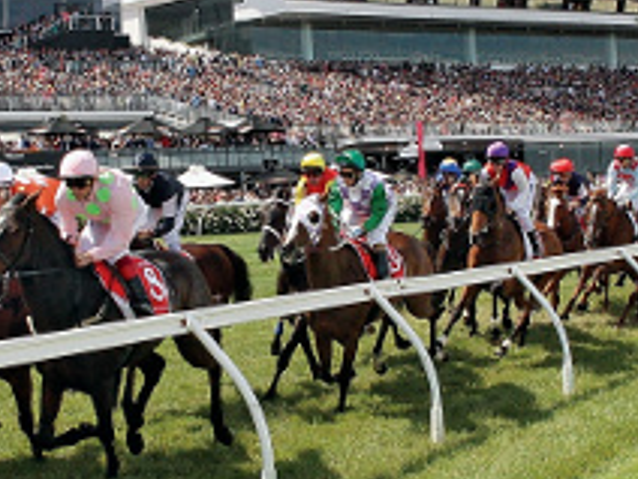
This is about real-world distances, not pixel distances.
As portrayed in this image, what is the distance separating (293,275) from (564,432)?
308 cm

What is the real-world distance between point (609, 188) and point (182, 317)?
31.6 feet

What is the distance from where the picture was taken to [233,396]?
32.2 feet

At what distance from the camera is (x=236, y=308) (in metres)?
7.11

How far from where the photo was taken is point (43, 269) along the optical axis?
24.5ft

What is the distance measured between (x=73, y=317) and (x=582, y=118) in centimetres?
4475

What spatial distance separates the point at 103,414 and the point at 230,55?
4354cm

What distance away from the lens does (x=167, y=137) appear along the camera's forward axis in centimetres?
3469

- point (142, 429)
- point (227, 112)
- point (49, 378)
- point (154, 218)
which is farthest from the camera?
point (227, 112)

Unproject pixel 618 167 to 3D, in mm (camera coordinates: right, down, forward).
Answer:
(3171, -776, 15781)

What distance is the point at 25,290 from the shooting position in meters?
7.41

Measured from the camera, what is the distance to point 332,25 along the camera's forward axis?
53363 mm

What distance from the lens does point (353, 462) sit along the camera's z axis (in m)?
7.41

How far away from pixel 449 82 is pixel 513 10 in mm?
7086

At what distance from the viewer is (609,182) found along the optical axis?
1575 cm

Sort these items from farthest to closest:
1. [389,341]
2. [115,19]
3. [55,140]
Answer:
[115,19] > [55,140] > [389,341]

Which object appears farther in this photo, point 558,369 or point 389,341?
point 389,341

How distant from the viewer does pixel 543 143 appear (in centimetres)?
5003

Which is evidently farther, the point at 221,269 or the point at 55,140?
the point at 55,140

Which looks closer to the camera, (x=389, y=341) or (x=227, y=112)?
(x=389, y=341)

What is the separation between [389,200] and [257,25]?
41838mm

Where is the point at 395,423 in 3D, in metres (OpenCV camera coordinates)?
(0.46, 1.12, 8.71)

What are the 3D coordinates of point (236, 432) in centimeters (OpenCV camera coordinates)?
(-50, 118, 855)
